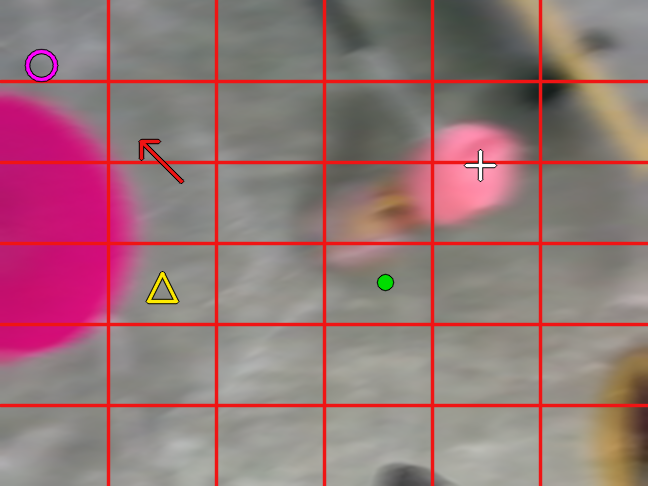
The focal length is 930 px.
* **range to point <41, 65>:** 48 centimeters
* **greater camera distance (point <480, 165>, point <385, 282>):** Point <385, 282>
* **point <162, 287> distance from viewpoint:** 48 centimeters
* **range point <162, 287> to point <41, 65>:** 13 centimeters
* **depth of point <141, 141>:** 50 centimeters
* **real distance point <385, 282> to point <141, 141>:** 17 centimeters
